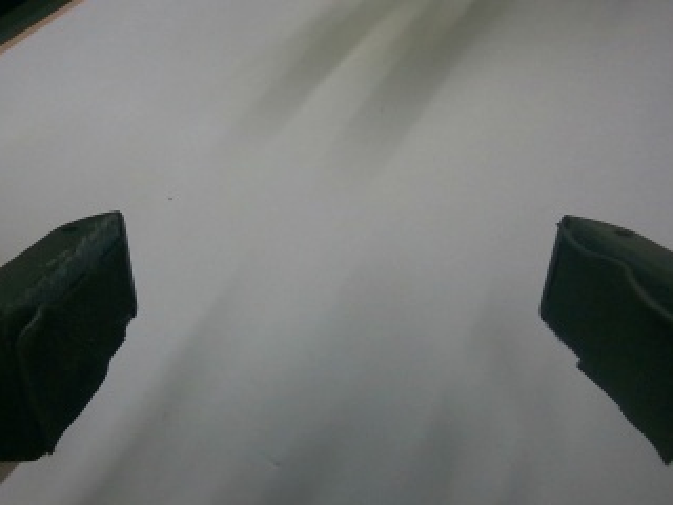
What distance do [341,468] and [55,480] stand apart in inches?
3.28

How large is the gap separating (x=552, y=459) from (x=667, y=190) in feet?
0.318

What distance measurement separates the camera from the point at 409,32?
24.7 centimetres

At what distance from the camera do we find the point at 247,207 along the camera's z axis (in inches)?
7.21

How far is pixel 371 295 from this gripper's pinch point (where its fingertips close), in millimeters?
34

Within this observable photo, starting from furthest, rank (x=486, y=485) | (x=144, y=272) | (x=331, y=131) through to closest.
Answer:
(x=331, y=131), (x=144, y=272), (x=486, y=485)

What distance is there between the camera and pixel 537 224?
0.497ft

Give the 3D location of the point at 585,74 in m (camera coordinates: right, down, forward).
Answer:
(0.103, -0.074, 0.196)

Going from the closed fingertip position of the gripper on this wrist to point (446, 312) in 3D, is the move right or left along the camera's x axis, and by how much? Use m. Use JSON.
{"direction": "right", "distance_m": 0.030}

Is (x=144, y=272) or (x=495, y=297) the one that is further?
(x=144, y=272)

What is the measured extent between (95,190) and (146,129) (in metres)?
0.047

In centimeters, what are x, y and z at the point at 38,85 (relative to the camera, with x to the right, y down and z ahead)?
(-21.1, -11.9, 30.7)

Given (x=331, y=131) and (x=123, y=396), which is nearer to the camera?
(x=123, y=396)

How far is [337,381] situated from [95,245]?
75 mm

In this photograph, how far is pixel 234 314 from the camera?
0.150m

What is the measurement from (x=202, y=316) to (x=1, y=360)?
93 millimetres

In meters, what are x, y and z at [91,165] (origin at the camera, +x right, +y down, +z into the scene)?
(-0.127, -0.045, 0.226)

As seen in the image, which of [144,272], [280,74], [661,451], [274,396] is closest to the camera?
[661,451]

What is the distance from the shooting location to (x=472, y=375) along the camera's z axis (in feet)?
0.405

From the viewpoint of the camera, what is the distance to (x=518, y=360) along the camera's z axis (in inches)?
4.88

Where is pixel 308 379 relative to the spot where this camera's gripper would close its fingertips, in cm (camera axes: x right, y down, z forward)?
(-1.1, 3.0, 1.8)

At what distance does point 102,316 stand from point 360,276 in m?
0.086

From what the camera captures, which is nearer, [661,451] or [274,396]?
[661,451]

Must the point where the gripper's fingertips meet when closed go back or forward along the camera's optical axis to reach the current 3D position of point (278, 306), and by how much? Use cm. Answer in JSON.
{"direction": "forward", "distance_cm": 3.7}

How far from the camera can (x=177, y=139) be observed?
0.739 ft

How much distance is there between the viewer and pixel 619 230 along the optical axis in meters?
0.086

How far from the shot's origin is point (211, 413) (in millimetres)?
130
